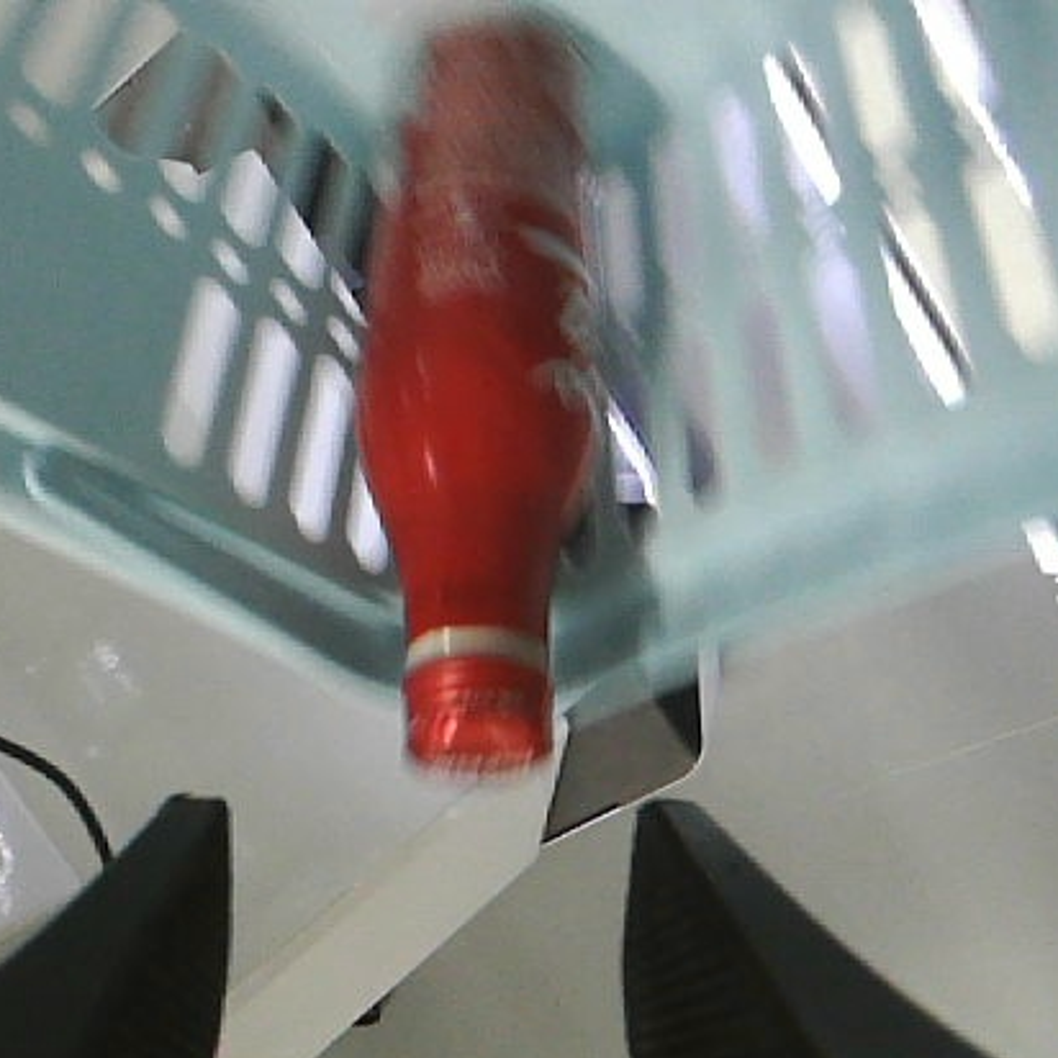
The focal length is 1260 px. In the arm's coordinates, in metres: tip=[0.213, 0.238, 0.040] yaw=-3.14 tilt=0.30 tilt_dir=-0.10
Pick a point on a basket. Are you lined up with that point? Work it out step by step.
Basket: at (1, 283)
Spot straight below the gripper: (656, 478)
Error right in the image ≈ -0.131 m
Error up in the image ≈ 0.036 m
Image right, in the arm's axes = (cos(yaw), sin(yaw)) = (cos(-3.14), sin(-3.14)) = (-1.000, -0.002)
Image up, in the arm's axes = (-sin(yaw), cos(yaw)) = (0.002, -1.000)
Move = error right × image right + error up × image up = -0.131 × (-1.000, -0.002) + 0.036 × (0.002, -1.000) = (0.131, -0.036) m
Goal = tip + move = (0.213, 0.238) + (0.131, -0.036) = (0.344, 0.202) m
Length of the move = √(0.131² + (-0.036)²) = 0.136 m
Lined up (within 0.02 m)? 0.136 ≥ 0.02, so no
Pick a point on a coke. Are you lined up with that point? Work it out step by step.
Coke: at (476, 435)
Spot straight below the gripper: (656, 478)
Error right in the image ≈ -0.033 m
Error up in the image ≈ 0.012 m
Image right, in the arm's axes = (cos(yaw), sin(yaw)) = (cos(-3.14), sin(-3.14)) = (-1.000, -0.002)
Image up, in the arm's axes = (-sin(yaw), cos(yaw)) = (0.002, -1.000)
Move = error right × image right + error up × image up = -0.033 × (-1.000, -0.002) + 0.012 × (0.002, -1.000) = (0.033, -0.012) m
Goal = tip + move = (0.213, 0.238) + (0.033, -0.012) = (0.246, 0.226) m
Length of the move = √(0.033² + (-0.012)²) = 0.035 m
Lined up (within 0.02 m)? 0.035 ≥ 0.02, so no
